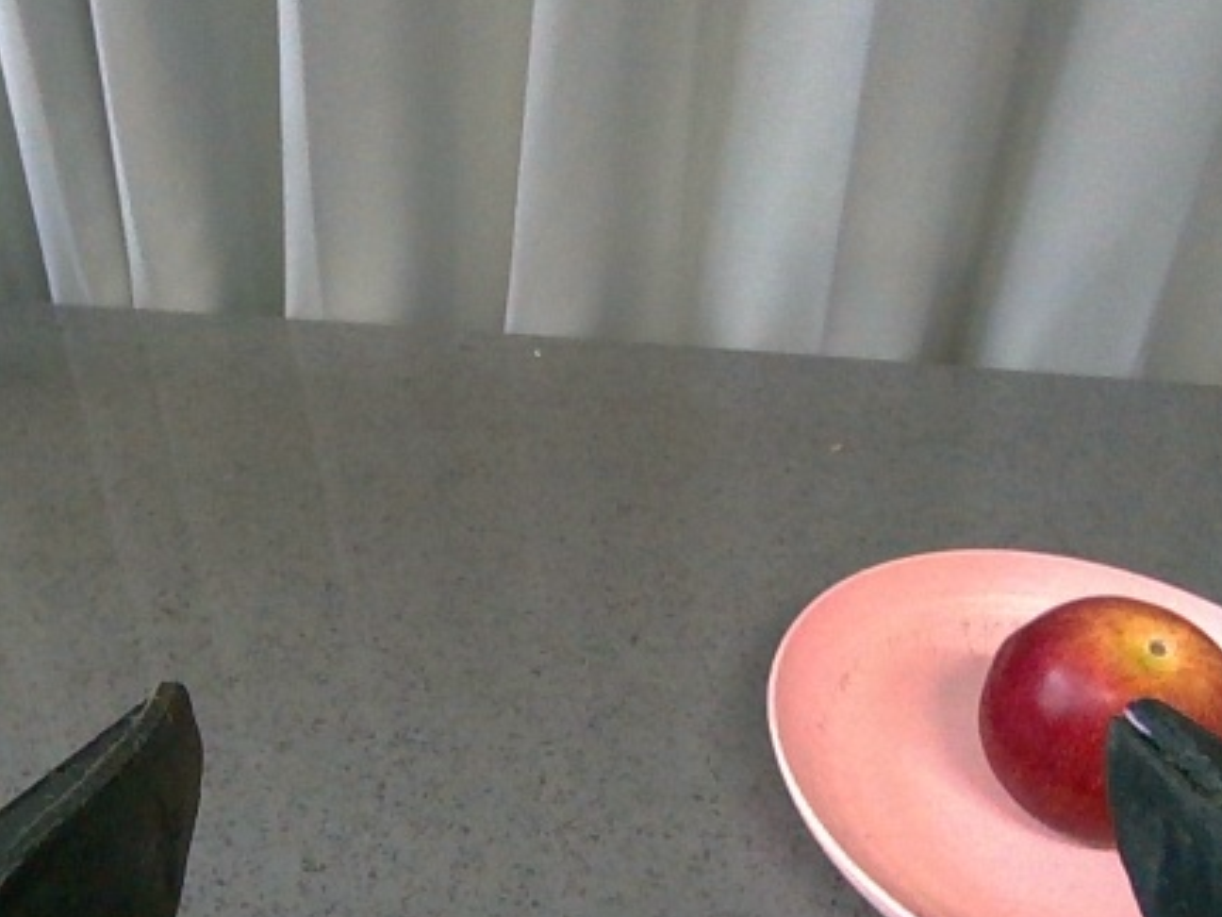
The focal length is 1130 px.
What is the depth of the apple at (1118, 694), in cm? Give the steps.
Real size ≈ 8.1 cm
Endpoints: (1002, 784), (1201, 631)
Size in pixels = √((1201 - 1002)² + (784 - 631)²) = 251 px
Depth = focal length × real size / size in pixels = 1130 × 8.1 / 251 = 36.5 cm
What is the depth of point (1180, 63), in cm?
59.7
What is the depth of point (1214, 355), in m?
0.71
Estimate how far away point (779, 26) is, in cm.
62.9
